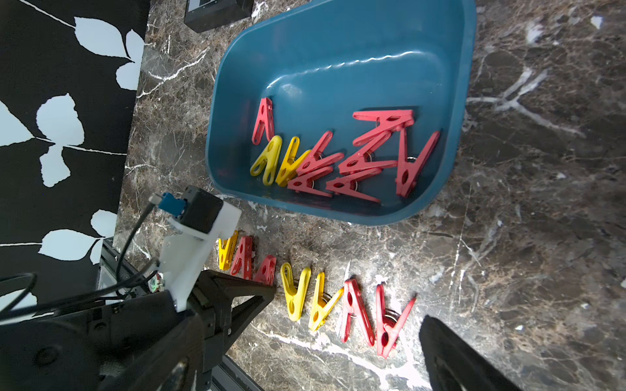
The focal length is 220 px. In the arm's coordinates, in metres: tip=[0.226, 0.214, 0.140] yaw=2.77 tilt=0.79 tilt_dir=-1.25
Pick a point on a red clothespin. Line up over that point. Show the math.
Red clothespin: at (388, 327)
Going straight down, the gripper lands at: (386, 274)
Offset right in the image ≈ 0.004 m
Offset up in the image ≈ -0.040 m
Image right, in the arm's axes = (cos(yaw), sin(yaw)) = (cos(2.77), sin(2.77)) = (-0.932, 0.363)
Image up, in the arm's axes = (-sin(yaw), cos(yaw)) = (-0.363, -0.932)
Move = offset right · image right + offset up · image up = 0.004 · (-0.932, 0.363) + (-0.040) · (-0.363, -0.932) = (0.011, 0.039) m
Target = tip + move = (0.226, 0.214) + (0.011, 0.039) = (0.237, 0.253) m
Distance to move = √(0.011² + 0.039²) = 0.041 m
Lined up before moving (within 0.02 m)? 0.041 ≥ 0.02, so no
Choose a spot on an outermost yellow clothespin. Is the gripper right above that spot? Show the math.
Outermost yellow clothespin: at (322, 307)
Going straight down, the gripper lands at: (386, 274)
Offset right in the image ≈ -0.061 m
Offset up in the image ≈ -0.036 m
Image right, in the arm's axes = (cos(yaw), sin(yaw)) = (cos(2.77), sin(2.77)) = (-0.932, 0.363)
Image up, in the arm's axes = (-sin(yaw), cos(yaw)) = (-0.363, -0.932)
Move = offset right · image right + offset up · image up = -0.061 · (-0.932, 0.363) + (-0.036) · (-0.363, -0.932) = (0.070, 0.011) m
Target = tip + move = (0.226, 0.214) + (0.070, 0.011) = (0.296, 0.225) m
Distance to move = √(0.070² + 0.011²) = 0.071 m
Lined up (within 0.02 m)? 0.071 ≥ 0.02, so no
